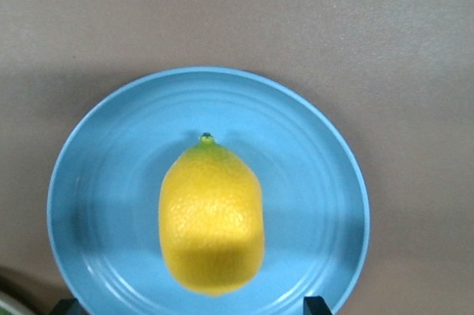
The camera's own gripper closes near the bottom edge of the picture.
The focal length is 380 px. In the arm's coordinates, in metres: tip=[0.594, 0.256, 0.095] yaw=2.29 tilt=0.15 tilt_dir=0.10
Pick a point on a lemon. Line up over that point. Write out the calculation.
Lemon: at (211, 222)
Spot straight below the gripper: (201, 265)
Error right in the picture ≈ 0.004 m
Error up in the picture ≈ 0.023 m
Picture right, in the arm's axes = (cos(yaw), sin(yaw)) = (cos(2.29), sin(2.29)) = (-0.659, 0.752)
Picture up, in the arm's axes = (-sin(yaw), cos(yaw)) = (-0.752, -0.659)
Move = error right × picture right + error up × picture up = 0.004 × (-0.659, 0.752) + 0.023 × (-0.752, -0.659) = (-0.020, -0.012) m
Target = tip + move = (0.594, 0.256) + (-0.020, -0.012) = (0.574, 0.244) m
Length of the move = √((-0.020)² + (-0.012)²) = 0.023 m
Lined up before the move (within 0.02 m)? 0.023 ≥ 0.02, so no
